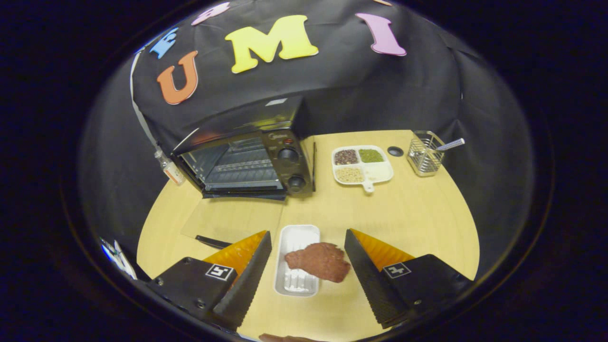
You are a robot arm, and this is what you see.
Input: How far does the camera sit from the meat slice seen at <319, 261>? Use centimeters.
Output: 18 cm.
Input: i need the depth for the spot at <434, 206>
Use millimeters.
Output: 273 mm.
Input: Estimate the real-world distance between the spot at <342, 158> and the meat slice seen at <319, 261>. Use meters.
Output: 0.33 m.
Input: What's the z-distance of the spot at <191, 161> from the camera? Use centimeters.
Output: 33 cm.
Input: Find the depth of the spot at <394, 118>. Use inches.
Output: 23 in.
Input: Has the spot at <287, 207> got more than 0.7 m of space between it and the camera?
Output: No.
